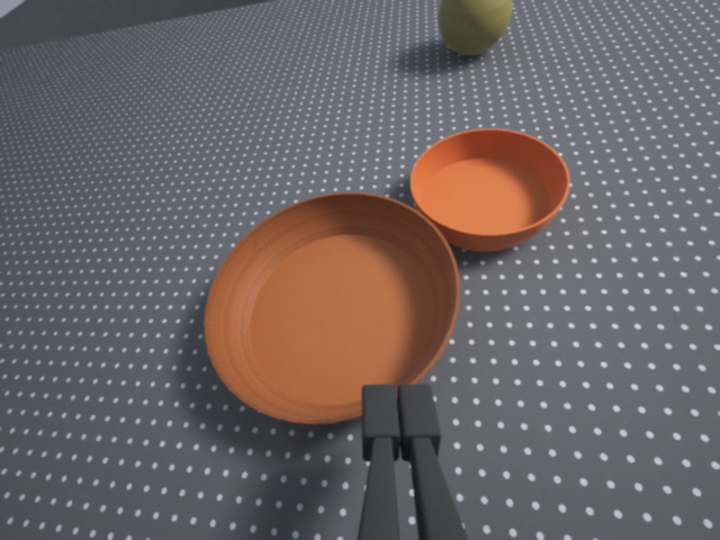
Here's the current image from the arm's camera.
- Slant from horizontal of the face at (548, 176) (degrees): 72
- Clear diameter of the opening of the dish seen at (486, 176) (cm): 8
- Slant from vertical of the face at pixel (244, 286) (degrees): 32
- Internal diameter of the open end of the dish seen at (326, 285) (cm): 12
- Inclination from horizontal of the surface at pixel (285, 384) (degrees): 1
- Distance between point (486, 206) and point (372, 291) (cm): 8
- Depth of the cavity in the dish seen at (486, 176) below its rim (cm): 2
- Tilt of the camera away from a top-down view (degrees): 35
